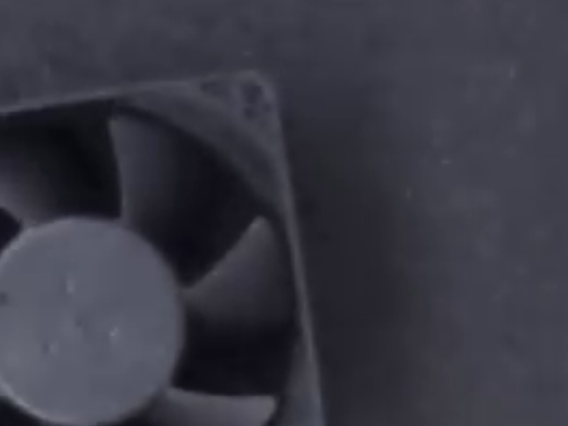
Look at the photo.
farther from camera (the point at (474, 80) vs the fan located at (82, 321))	The point at (474, 80)
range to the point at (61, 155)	24.3 cm
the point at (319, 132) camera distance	27.1 cm
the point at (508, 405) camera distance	27.0 cm
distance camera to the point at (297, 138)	27.1 cm
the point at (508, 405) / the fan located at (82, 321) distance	10.2 cm
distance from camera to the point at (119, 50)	27.0 cm
